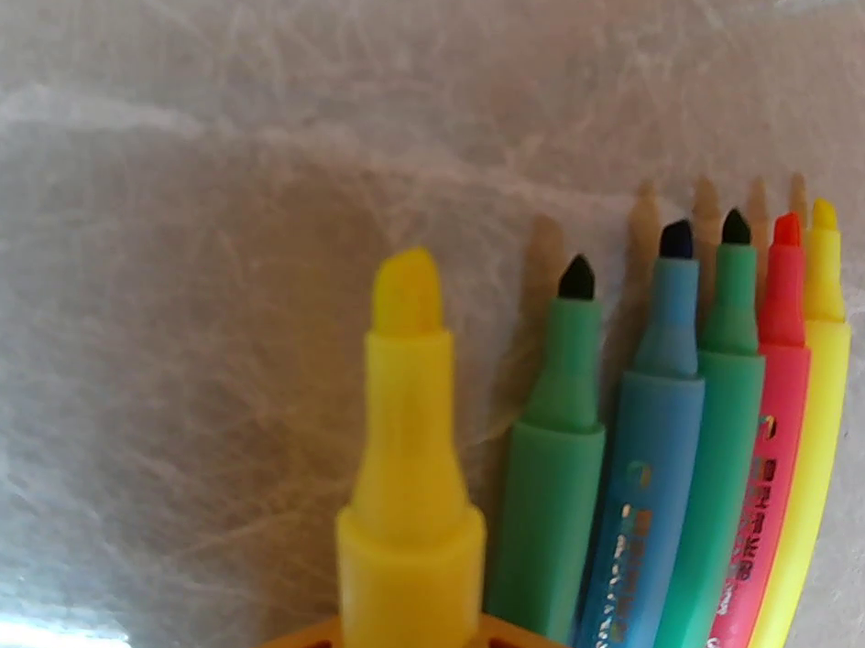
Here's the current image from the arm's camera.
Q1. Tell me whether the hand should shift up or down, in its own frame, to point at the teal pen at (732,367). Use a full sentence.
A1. For pointing at the teal pen at (732,367), the required vertical shift in the gripper's frame is up.

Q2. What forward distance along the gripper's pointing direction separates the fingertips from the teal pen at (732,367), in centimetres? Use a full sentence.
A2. Projected onto the approach axis, the distance from the fingertips to the teal pen at (732,367) comes to 2.2cm.

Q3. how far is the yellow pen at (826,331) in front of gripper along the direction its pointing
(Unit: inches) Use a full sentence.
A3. The remaining forward travel before the fingers are even with the yellow pen at (826,331) is 1.2in.

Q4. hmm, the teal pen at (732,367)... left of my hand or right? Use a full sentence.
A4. Horizontally, the teal pen at (732,367) is offset from the gripper to the right.

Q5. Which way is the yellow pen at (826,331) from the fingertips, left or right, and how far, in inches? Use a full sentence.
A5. To line the gripper up with the yellow pen at (826,331), it needs to move 3.3in right.

